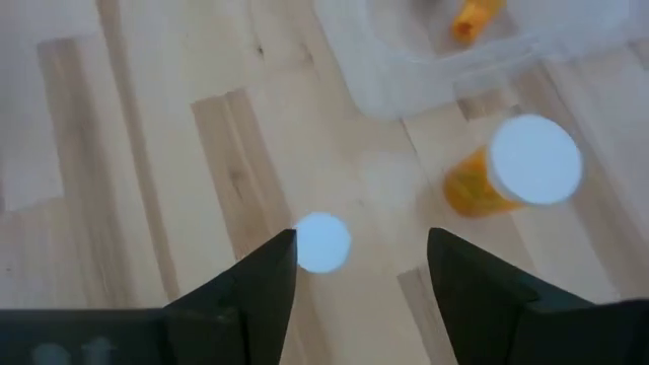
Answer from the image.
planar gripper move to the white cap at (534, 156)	Right 8.8 cm, then up 1.4 cm
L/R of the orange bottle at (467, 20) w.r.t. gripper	Right
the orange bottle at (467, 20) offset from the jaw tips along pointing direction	16.0 cm
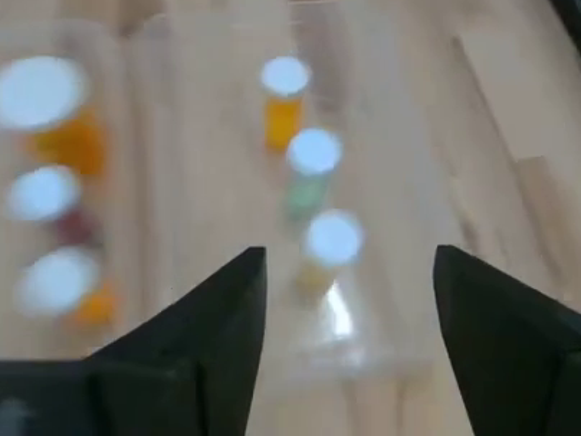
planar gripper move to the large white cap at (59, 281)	Left 10.9 cm, then down 5.3 cm
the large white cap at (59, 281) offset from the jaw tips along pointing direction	7.4 cm
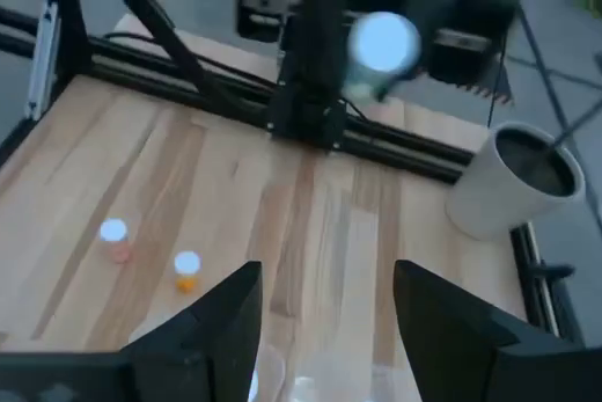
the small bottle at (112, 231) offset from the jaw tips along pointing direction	25.6 cm
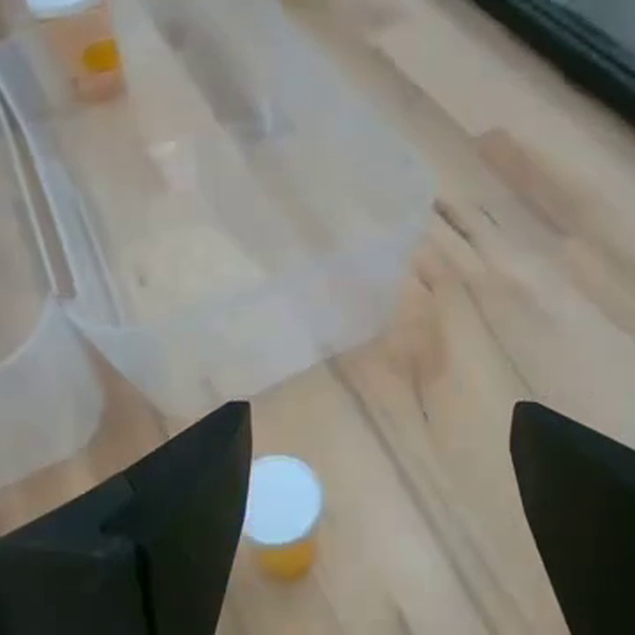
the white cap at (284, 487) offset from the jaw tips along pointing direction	4.4 cm
